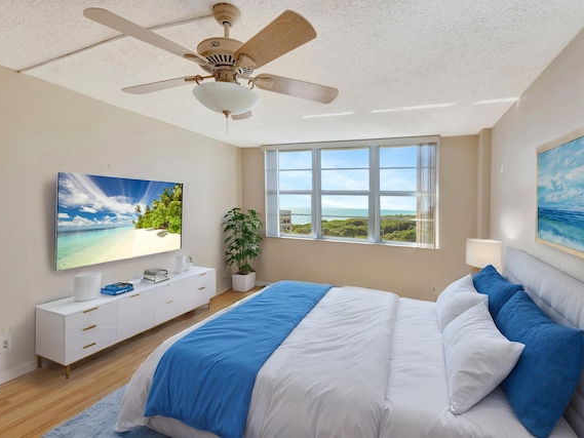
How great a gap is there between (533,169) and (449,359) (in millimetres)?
1695

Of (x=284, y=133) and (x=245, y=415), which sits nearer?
(x=245, y=415)

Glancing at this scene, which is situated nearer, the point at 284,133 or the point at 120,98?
the point at 120,98

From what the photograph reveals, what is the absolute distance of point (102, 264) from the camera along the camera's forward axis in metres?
3.15

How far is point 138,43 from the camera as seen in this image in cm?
193

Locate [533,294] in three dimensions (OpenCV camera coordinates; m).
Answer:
(1.58, 0.50, 1.89)

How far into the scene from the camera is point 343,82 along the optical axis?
243 centimetres

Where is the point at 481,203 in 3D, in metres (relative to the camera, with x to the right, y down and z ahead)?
(2.45, -0.20, 3.74)

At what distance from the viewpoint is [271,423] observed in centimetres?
148

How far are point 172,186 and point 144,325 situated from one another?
66.2 inches

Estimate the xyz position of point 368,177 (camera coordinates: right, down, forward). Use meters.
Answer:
(1.22, -0.65, 4.66)

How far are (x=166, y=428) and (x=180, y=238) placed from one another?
8.31ft

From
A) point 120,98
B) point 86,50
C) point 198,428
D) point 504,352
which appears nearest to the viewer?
point 504,352

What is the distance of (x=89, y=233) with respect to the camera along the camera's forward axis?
2.97m

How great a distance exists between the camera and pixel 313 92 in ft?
5.85

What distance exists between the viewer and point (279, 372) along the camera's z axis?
1605mm

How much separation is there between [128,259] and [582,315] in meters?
3.76

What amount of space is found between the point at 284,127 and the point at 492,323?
3.09m

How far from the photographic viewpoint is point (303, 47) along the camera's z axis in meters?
1.92

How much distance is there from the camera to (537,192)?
2.12 metres

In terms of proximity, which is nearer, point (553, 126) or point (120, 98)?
point (553, 126)

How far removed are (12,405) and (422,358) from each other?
2.85 m

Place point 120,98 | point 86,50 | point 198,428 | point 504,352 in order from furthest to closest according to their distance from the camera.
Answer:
point 120,98, point 86,50, point 198,428, point 504,352
